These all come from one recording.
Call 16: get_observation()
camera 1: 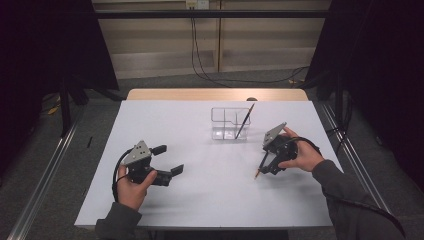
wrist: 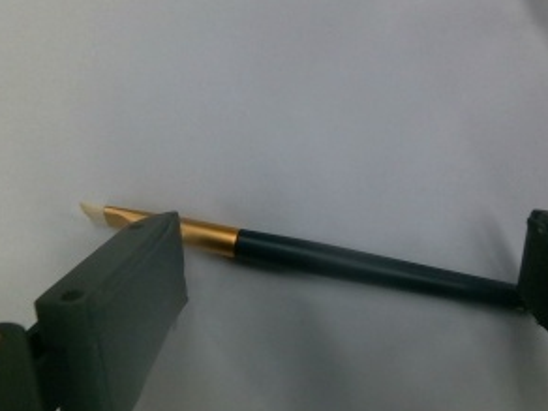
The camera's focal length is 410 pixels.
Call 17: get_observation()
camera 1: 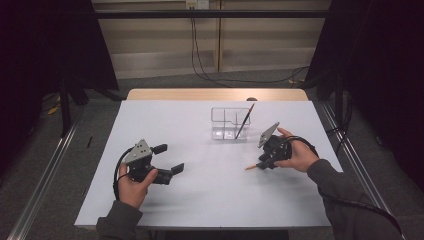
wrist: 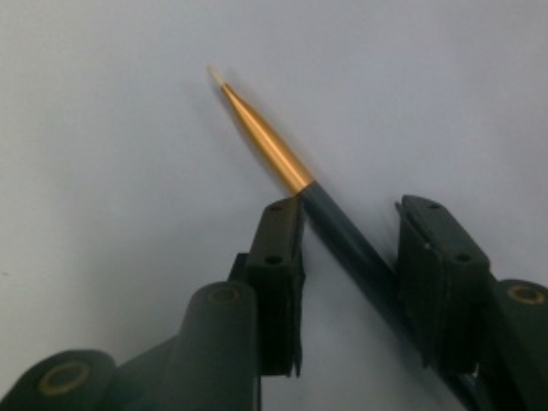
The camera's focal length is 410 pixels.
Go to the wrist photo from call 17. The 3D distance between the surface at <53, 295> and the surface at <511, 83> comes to 143 mm.
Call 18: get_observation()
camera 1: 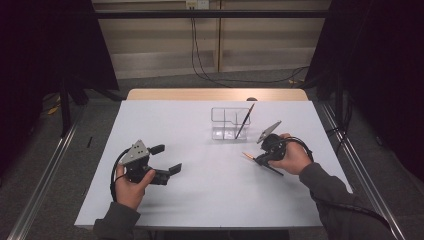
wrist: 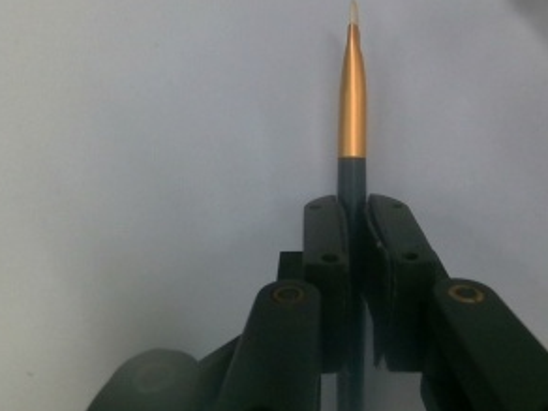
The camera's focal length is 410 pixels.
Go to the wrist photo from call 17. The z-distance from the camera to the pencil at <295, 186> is 113 mm.
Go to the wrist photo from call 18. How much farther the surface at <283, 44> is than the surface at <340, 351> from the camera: 50 mm.
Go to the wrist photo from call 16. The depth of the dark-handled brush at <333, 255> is 104 mm.
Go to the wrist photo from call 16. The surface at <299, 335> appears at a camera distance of 105 mm.
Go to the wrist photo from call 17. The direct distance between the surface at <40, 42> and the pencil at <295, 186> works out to 88 mm.
